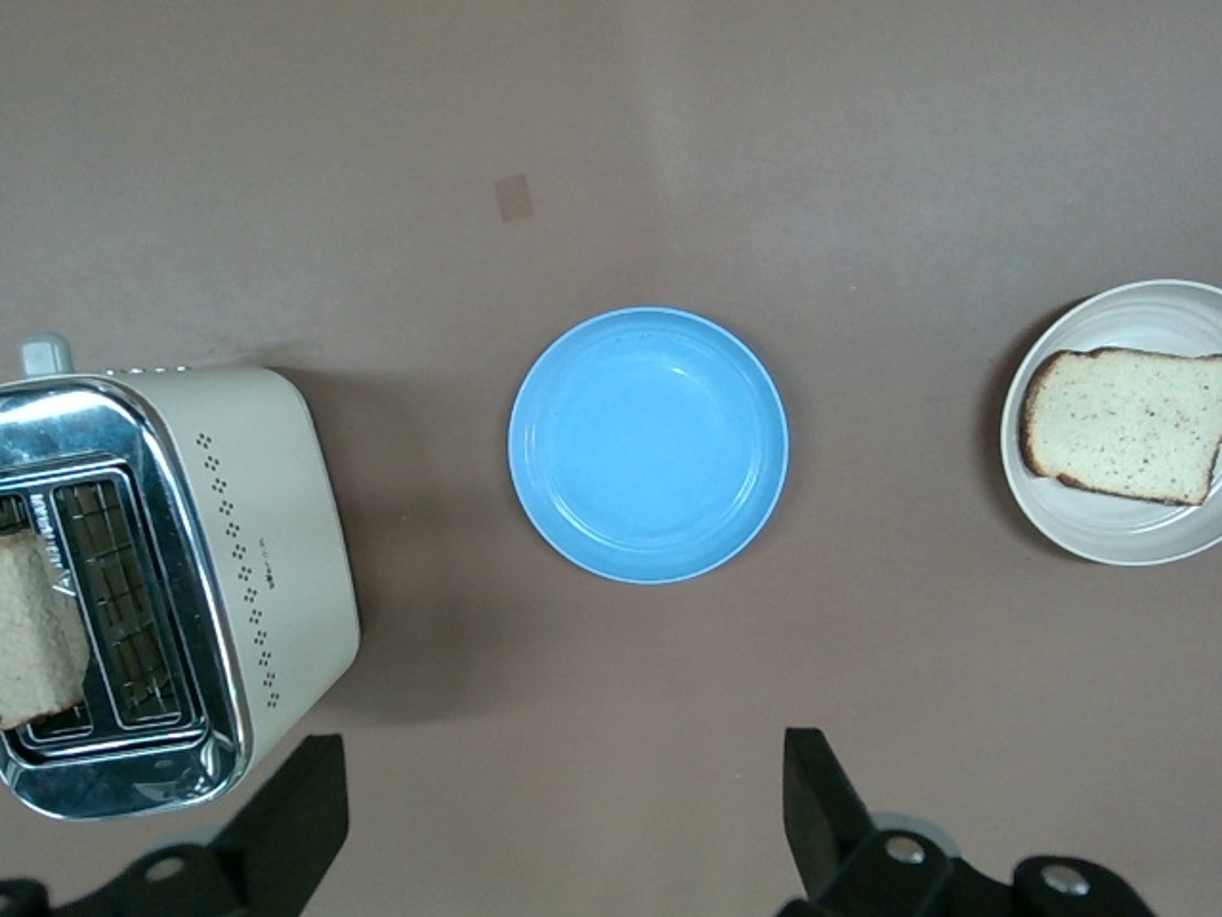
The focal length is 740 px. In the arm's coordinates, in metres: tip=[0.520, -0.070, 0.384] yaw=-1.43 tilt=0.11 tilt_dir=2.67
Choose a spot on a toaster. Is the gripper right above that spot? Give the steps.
Toaster: pixel (172, 488)
Going straight down, the gripper lands at: (637, 456)
Offset right in the image ≈ -0.237 m
Offset up in the image ≈ 0.014 m, after correcting for the viewing angle (in raw pixels, the point is below the landing spot)
Image right, in the arm's axes = (cos(yaw), sin(yaw)) = (cos(-1.43), sin(-1.43)) = (0.140, -0.990)
Image up, in the arm's axes = (-sin(yaw), cos(yaw)) = (0.990, 0.140)
Move = offset right * image right + offset up * image up = -0.237 * (0.140, -0.990) + 0.014 * (0.990, 0.140) = (-0.019, 0.237) m
Goal = tip + move = (0.520, -0.070) + (-0.019, 0.237) = (0.501, 0.167) m
Length of the move = sqrt((-0.019)^2 + 0.237^2) = 0.238 m
Lined up (within 0.02 m)? 0.238 >= 0.02, so no
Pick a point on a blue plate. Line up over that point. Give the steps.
Blue plate: pixel (646, 425)
Going straight down, the gripper lands at: (637, 456)
Offset right in the image ≈ 0.006 m
Offset up in the image ≈ 0.022 m
Image right, in the arm's axes = (cos(yaw), sin(yaw)) = (cos(-1.43), sin(-1.43)) = (0.140, -0.990)
Image up, in the arm's axes = (-sin(yaw), cos(yaw)) = (0.990, 0.140)
Move = offset right * image right + offset up * image up = 0.006 * (0.140, -0.990) + 0.022 * (0.990, 0.140) = (0.023, -0.003) m
Goal = tip + move = (0.520, -0.070) + (0.023, -0.003) = (0.543, -0.073) m
Length of the move = sqrt(0.023^2 + (-0.003)^2) = 0.023 m
Lined up already (within 0.02 m)? 0.023 >= 0.02, so no
